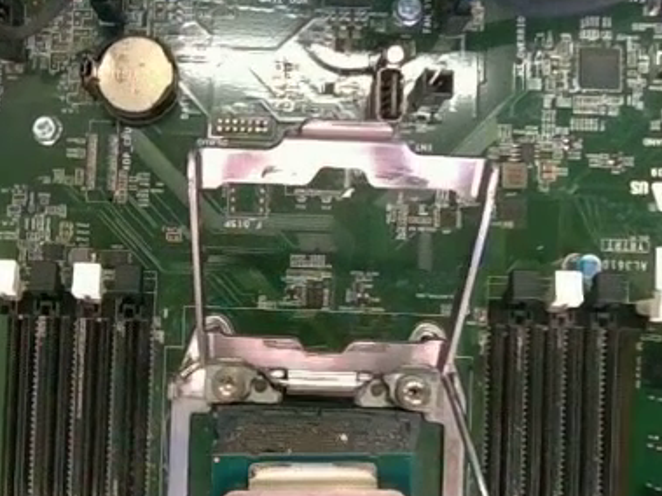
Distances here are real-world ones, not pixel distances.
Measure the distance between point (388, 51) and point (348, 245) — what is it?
1.95 inches

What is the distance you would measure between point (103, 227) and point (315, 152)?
72 mm

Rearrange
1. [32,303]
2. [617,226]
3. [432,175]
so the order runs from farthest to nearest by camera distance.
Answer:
[617,226] → [32,303] → [432,175]

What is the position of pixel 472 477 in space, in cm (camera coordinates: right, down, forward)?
(3.6, 5.9, 17.9)

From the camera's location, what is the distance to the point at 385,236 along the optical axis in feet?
0.60

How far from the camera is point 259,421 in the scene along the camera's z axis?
0.528 feet

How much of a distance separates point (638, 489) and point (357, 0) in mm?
142

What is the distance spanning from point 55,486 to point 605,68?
0.594ft

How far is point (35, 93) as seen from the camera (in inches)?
7.05

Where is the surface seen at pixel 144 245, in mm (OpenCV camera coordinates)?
(-49, -1, 179)

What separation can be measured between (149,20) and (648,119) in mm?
135

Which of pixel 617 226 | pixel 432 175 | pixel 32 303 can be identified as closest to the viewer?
pixel 432 175

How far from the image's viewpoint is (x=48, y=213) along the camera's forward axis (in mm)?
177

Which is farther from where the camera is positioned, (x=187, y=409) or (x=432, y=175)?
(x=187, y=409)

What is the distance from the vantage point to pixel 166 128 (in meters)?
0.18

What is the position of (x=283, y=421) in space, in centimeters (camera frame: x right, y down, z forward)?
(-1.1, 4.1, 16.3)

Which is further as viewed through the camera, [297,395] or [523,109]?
[523,109]

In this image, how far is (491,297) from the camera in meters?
0.18

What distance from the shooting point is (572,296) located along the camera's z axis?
16.8 cm

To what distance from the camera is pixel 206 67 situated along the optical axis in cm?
18.4

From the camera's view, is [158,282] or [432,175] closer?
[432,175]

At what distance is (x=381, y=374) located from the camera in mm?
176

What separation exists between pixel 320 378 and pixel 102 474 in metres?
0.06
